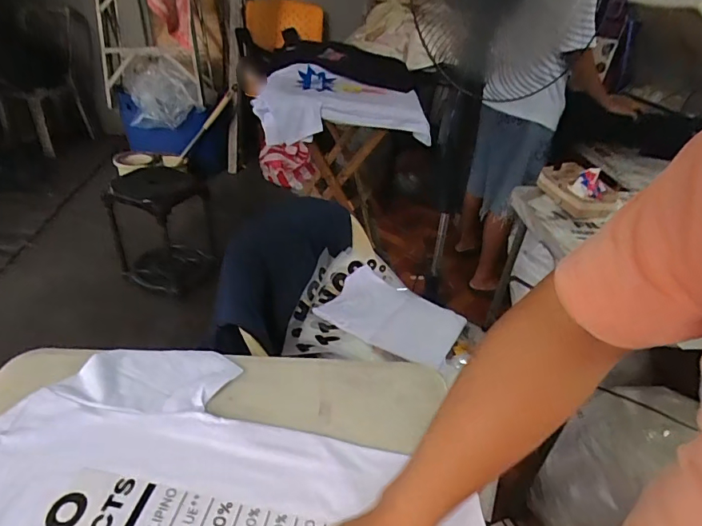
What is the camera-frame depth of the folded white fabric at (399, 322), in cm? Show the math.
Edges: (341, 291), (450, 349)
Real size across the view: about 26.8 cm
Apparent size = sqrt((450 - 341)^2 + (349 - 291)^2) = 123 px
Focal length: about 460 px
Depth = focal length * real size / apparent size = 460 * 26.8 / 123 = 100.2 cm
